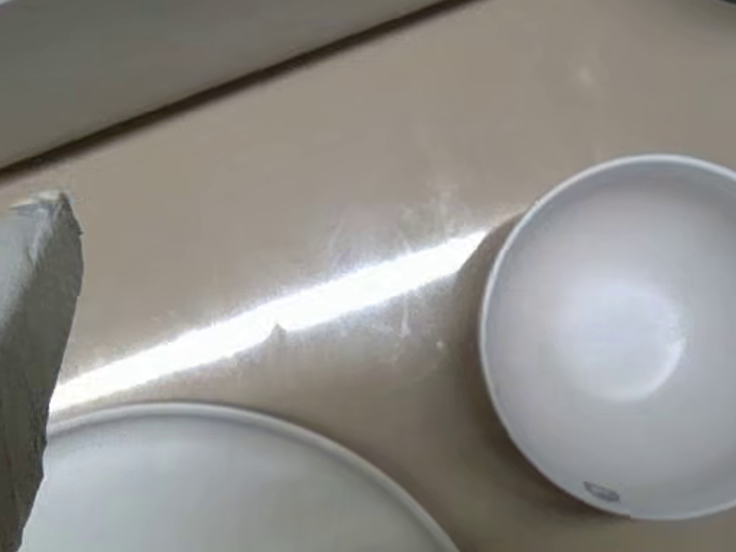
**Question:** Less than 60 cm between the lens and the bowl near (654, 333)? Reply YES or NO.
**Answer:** YES

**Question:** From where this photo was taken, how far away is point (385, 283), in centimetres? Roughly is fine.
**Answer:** around 39 cm

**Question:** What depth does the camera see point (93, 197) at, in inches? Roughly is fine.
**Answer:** around 15 in

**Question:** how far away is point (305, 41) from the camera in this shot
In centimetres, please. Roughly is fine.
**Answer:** around 35 cm

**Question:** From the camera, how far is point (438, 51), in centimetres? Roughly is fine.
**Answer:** around 40 cm

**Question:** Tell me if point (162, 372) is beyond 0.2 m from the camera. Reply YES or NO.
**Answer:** YES

